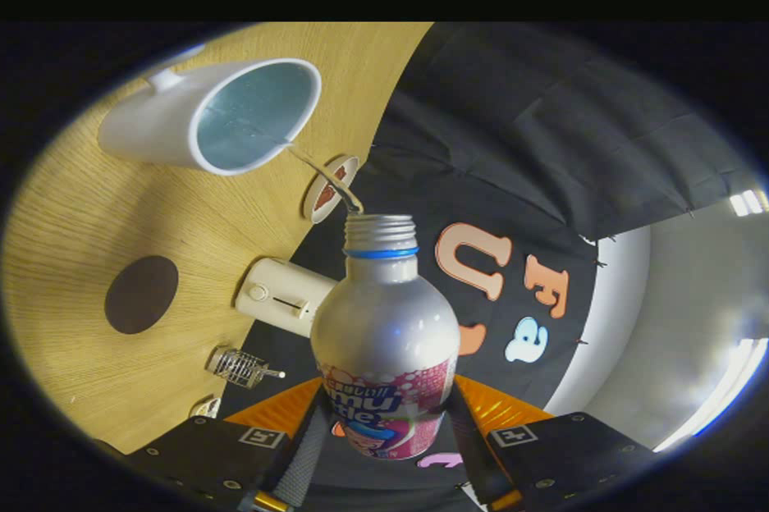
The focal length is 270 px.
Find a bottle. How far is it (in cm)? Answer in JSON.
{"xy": [386, 340], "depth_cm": 9.3}
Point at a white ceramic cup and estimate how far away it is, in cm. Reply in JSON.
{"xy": [189, 122], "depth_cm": 5.7}
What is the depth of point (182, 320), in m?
0.266
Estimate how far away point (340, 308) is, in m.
0.101
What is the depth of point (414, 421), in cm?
10.9
